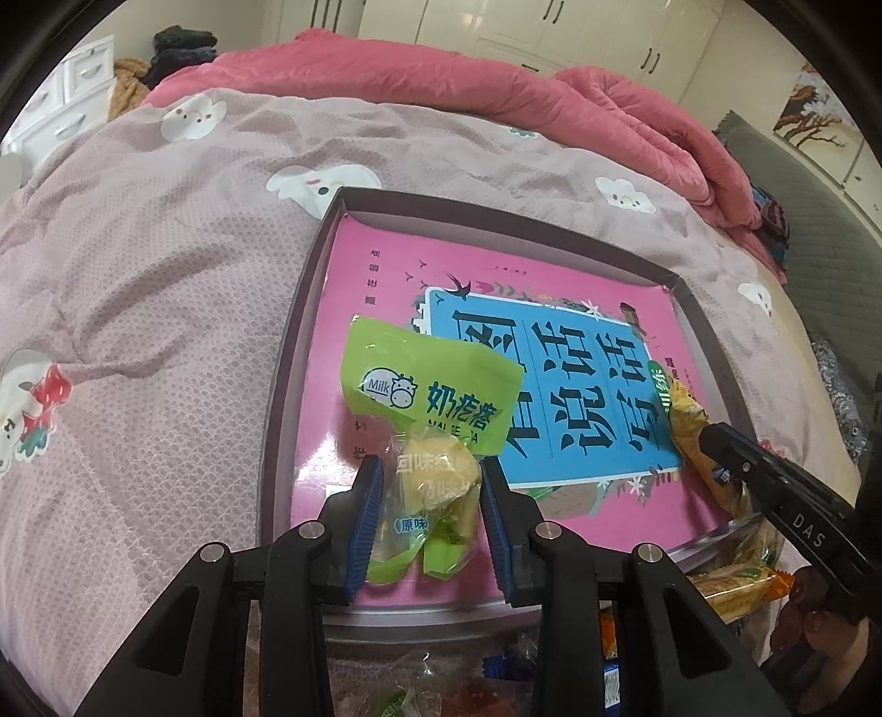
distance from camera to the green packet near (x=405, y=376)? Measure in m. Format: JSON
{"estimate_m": 0.111}
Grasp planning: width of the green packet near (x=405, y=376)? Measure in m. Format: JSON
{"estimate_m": 0.030}
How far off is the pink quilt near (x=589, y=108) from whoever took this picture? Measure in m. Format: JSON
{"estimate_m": 0.467}
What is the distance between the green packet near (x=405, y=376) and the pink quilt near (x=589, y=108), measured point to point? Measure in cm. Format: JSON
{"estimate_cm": 72.0}
